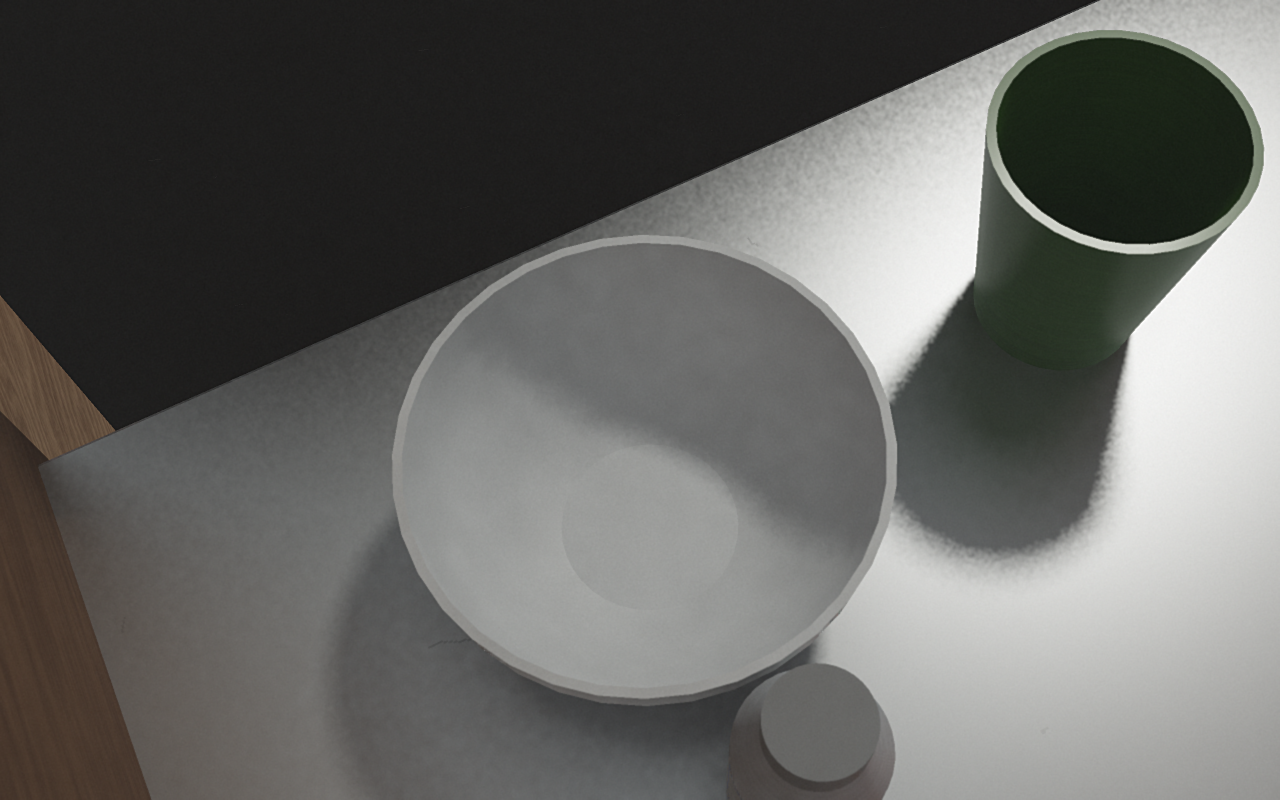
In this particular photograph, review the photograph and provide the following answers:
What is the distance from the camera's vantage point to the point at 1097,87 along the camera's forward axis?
0.479 metres

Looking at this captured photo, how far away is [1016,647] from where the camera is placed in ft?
1.565

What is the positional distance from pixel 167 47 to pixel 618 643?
32.5 cm

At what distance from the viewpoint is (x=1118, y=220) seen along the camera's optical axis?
20.51 inches

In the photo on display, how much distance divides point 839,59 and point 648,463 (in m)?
0.426

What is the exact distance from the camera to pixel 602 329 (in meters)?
0.499

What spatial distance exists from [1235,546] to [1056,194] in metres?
0.136

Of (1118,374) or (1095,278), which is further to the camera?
(1118,374)

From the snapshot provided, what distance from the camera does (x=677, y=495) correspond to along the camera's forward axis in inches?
19.70

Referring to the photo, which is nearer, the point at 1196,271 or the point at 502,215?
the point at 1196,271

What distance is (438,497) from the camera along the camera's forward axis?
0.467 metres

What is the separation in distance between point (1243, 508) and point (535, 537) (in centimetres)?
23.9

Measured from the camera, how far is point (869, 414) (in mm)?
454

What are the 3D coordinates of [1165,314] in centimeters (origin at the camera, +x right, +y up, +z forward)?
(18.9, 3.1, 52.8)

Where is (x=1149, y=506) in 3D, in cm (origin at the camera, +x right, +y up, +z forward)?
(17.2, -3.6, 49.7)

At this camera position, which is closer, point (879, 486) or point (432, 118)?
point (879, 486)

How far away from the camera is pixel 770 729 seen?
36.9 cm
